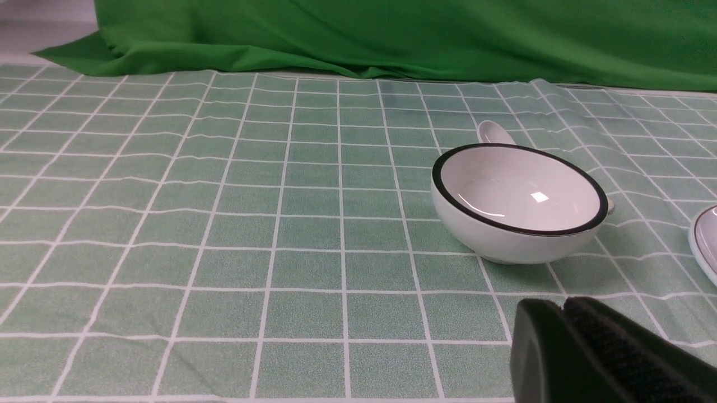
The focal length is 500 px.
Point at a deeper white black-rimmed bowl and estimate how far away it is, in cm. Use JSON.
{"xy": [518, 204], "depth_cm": 37.2}
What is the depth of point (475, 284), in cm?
33.4
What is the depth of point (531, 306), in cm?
11.0
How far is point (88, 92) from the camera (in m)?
0.53
